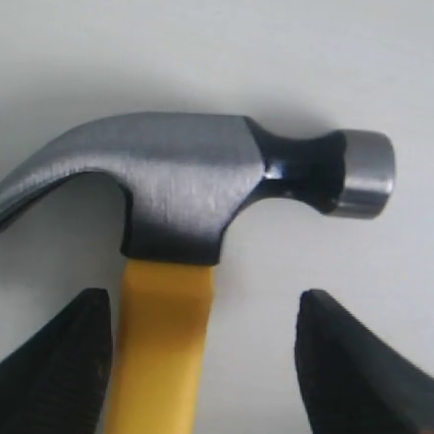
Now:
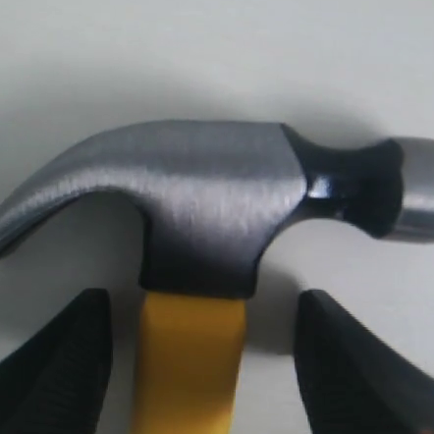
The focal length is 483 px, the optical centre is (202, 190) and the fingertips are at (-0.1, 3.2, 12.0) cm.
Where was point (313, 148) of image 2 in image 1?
[272, 138]
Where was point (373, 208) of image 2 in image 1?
[320, 188]
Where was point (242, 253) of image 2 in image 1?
[209, 226]
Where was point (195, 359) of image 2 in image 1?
[169, 317]
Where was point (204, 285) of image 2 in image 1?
[177, 253]
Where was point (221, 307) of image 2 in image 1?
[191, 272]
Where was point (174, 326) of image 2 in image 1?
[151, 288]
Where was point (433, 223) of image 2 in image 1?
[371, 201]
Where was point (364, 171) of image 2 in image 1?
[313, 157]
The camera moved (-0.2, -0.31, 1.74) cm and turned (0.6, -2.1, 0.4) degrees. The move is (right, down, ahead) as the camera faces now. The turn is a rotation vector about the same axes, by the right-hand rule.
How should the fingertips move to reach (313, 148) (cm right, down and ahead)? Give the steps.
In image 1: (272, 138)
Lens distortion: small
Without the rotation = (272, 138) rotated by (-0.6, 2.1, -0.4) degrees = (290, 142)
Disparity in x = 290 - 313 = -23 px
Pixels from centre = 290 - 202 = 88 px
Depth = (focal length * move right - pixels from centre * move ahead) / disparity = (483 * (-0.2) - 88 * 1.74) / (-23) = (-96.6 - 153.12) / (-23) = -249.72 / (-23) = 10.9 cm
Right of the camera = (x - centre x) * depth / focal length = (313 - 202) * 10.9 / 483 = 2.5 cm
Down from the camera = (y - centre y) * depth / focal length = (148 - 190) * 10.9 / 483 = -0.9 cm
Offset = (right, down, depth) - fingertips = (2.5, -0.9, 10.9) - (-0.1, 3.2, 12.0) = (2.6, -4.1, -1.1) cm
Between the fingers? no
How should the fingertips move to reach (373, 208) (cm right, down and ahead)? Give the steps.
In image 1: (320, 188)
Lens distortion: small
Without the rotation = (320, 188) rotated by (-0.6, 2.1, -0.4) degrees = (339, 192)
Disparity in x = 339 - 373 = -34 px
Pixels from centre = 339 - 202 = 137 px
Depth = (focal length * move right - pixels from centre * move ahead) / disparity = (483 * (-0.2) - 137 * 1.74) / (-34) = (-96.6 - 238.38) / (-34) = -334.98 / (-34) = 9.9 cm
Right of the camera = (x - centre x) * depth / focal length = (373 - 202) * 9.9 / 483 = 3.5 cm
Down from the camera = (y - centre y) * depth / focal length = (208 - 190) * 9.9 / 483 = 0.4 cm
Offset = (right, down, depth) - fingertips = (3.5, 0.4, 9.9) - (-0.1, 3.2, 12.0) = (3.6, -2.8, -2.1) cm
Between the fingers? no
